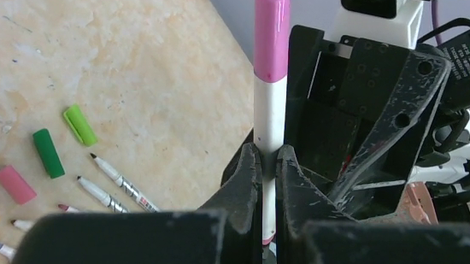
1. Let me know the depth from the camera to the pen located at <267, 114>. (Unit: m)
0.127 m
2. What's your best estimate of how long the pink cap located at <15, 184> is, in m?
0.031 m
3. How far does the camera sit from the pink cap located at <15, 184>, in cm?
25.0 cm
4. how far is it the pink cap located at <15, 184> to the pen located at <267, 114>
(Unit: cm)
23.4 cm
